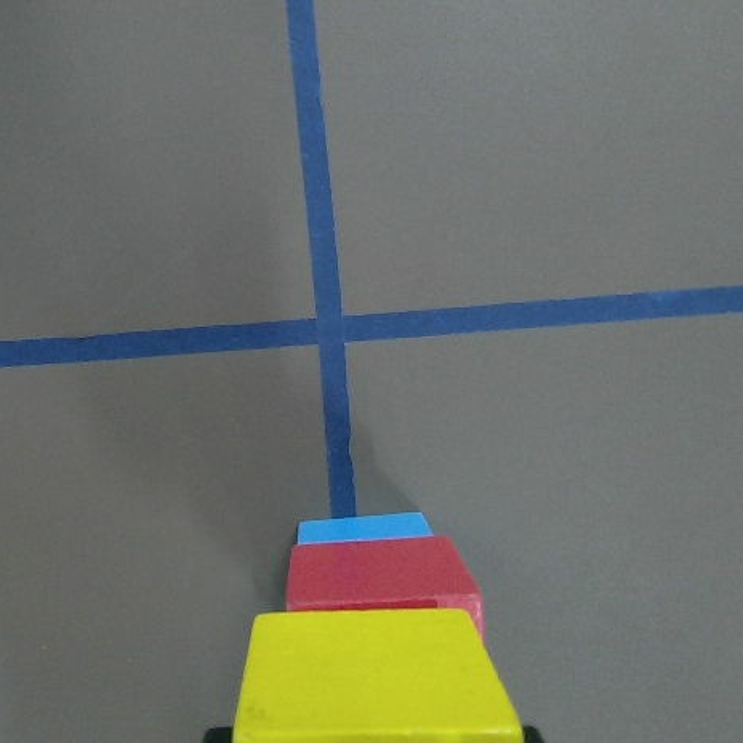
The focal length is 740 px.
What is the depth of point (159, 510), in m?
0.29
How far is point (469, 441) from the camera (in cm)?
28.5
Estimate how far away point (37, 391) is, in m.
0.28
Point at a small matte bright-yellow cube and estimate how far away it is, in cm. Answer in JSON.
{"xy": [380, 681], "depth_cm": 14.9}
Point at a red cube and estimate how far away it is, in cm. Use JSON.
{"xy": [383, 574], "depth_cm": 22.1}
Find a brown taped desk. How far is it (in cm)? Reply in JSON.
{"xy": [47, 167], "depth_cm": 27.7}
